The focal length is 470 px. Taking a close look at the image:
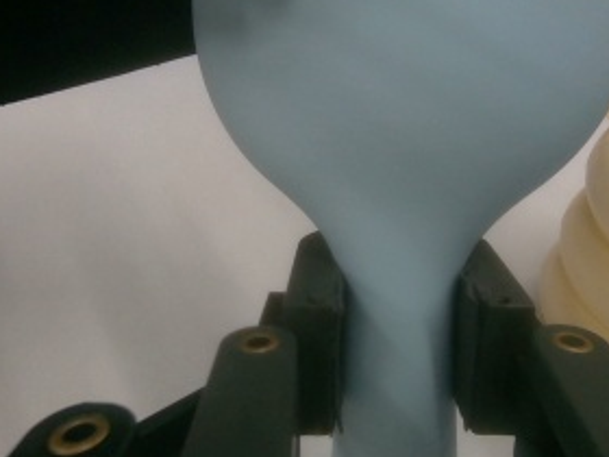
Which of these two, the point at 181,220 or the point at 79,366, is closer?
the point at 79,366

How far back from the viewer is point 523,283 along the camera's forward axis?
23.9cm

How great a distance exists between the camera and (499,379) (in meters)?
0.067

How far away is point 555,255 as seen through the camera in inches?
8.36

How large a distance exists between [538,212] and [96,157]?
293 mm

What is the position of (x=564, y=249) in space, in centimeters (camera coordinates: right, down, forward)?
(11.1, 0.9, 19.2)

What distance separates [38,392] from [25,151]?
0.197 metres

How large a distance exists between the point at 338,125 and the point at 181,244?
0.225 metres

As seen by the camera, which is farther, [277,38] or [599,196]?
[599,196]

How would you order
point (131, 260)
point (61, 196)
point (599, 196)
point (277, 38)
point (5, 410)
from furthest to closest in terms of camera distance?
1. point (61, 196)
2. point (131, 260)
3. point (5, 410)
4. point (599, 196)
5. point (277, 38)

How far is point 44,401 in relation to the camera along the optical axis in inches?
8.43

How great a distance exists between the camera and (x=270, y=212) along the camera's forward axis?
0.950 ft

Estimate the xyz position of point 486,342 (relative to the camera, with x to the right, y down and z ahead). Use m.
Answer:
(0.026, 0.016, 0.065)

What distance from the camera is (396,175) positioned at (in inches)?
2.55

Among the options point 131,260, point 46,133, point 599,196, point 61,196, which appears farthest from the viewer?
point 46,133

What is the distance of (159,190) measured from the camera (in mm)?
310

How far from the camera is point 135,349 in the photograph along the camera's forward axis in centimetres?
23.0

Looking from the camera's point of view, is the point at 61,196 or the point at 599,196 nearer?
the point at 599,196

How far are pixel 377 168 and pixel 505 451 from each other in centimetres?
16.8

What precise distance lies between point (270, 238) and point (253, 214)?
24 mm

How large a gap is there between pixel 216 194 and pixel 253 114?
23.9 centimetres

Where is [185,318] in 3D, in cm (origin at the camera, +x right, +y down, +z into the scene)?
(-5.8, 4.5, 24.0)

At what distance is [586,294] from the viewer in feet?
0.584
